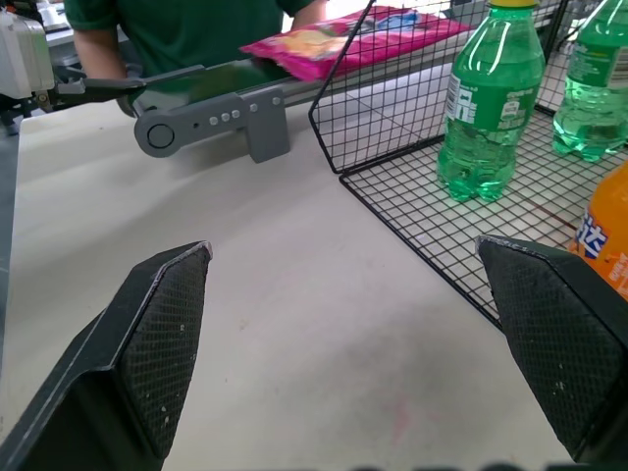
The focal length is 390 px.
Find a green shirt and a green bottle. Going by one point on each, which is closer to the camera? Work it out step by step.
Green shirt: pixel (175, 34), depth ~ 76.2 cm
Green bottle: pixel (497, 71), depth ~ 25.6 cm
Depths: 25.6 < 76.2
Closer to the camera: green bottle
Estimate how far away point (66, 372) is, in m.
0.06
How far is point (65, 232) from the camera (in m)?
0.33
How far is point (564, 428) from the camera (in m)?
0.07
